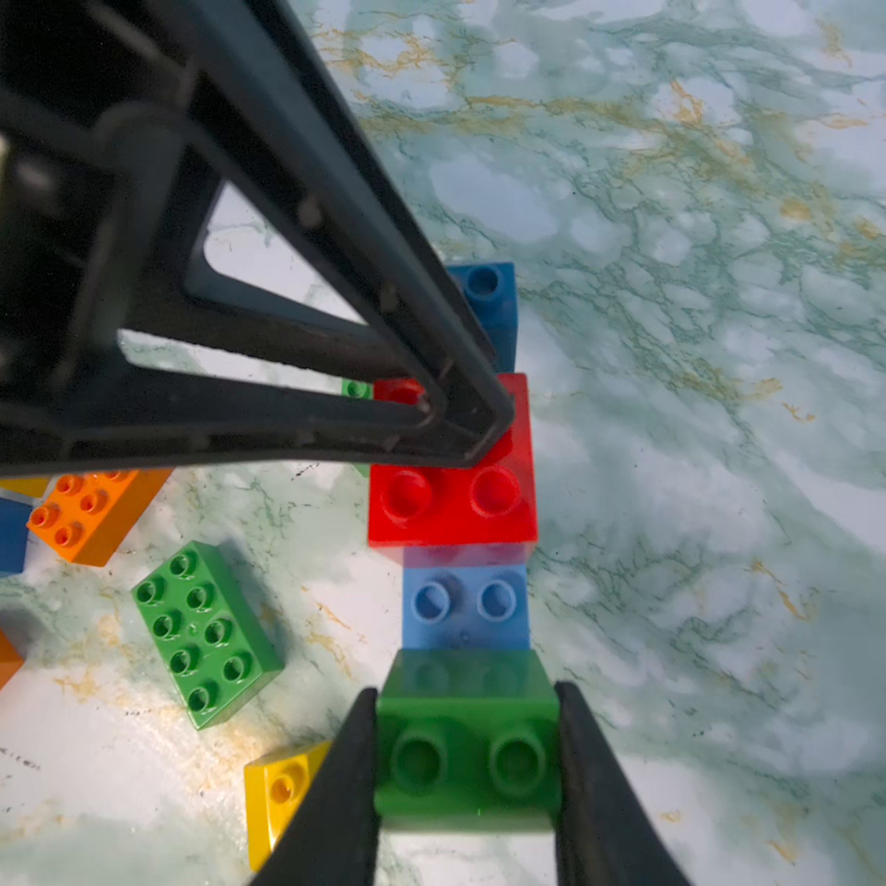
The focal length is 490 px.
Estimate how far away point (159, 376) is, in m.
0.071
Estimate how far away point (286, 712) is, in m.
0.203
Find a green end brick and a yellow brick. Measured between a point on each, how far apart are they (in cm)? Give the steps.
Green end brick: at (215, 647), depth ≈ 19.5 cm
Yellow brick: at (279, 777), depth ≈ 16.8 cm
Difference in the image plane ≈ 4.6 cm
Depth difference = 19.5 - 16.8 = 2.7 cm
Straight-line distance = √(difference in the image plane² + depth difference²) = √(4.6² + 2.7²) = 5.3 cm
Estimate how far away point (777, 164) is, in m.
0.271
